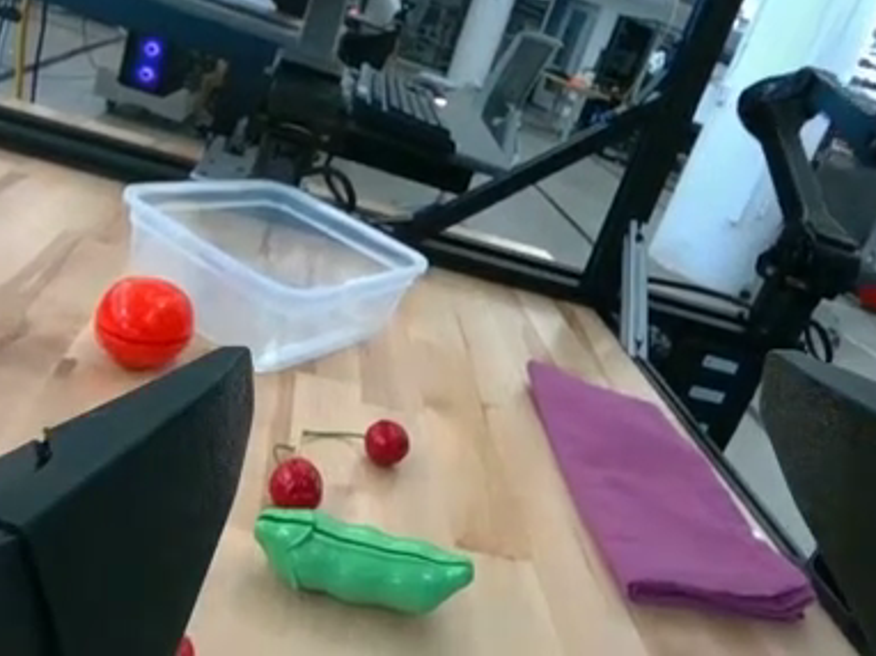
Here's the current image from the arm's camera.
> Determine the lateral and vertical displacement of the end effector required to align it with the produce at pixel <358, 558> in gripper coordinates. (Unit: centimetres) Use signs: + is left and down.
+4.7, +17.6
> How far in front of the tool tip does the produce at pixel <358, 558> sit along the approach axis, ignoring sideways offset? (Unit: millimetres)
156
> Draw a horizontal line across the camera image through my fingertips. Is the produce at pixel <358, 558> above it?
no
